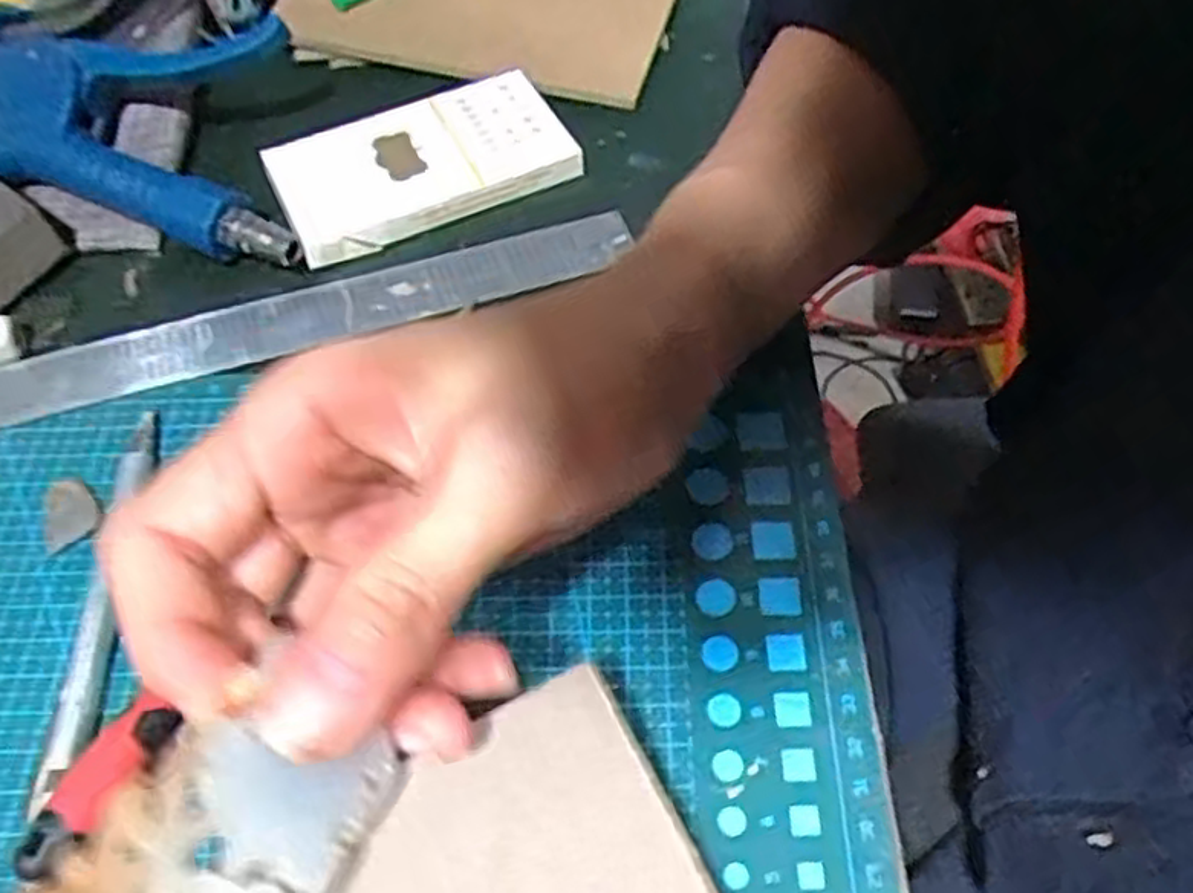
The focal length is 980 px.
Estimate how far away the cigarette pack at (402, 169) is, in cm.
36.1
